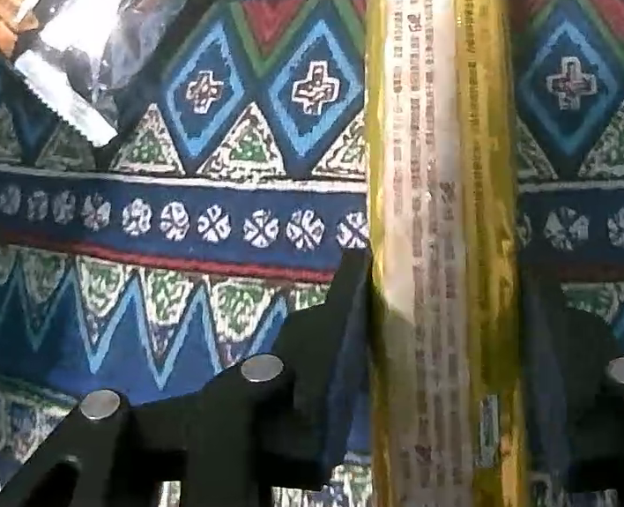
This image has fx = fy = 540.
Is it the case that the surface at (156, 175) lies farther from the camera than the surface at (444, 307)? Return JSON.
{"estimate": true}

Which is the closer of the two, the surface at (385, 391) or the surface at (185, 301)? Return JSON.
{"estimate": "surface at (385, 391)"}

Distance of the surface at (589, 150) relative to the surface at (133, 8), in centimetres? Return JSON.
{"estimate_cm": 14.0}

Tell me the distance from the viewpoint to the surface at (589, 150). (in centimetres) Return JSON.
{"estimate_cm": 13.1}

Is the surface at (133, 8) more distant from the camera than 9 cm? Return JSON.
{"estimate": true}

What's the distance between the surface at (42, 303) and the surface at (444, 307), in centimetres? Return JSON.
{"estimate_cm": 14.0}

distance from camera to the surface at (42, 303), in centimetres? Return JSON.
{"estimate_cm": 17.5}

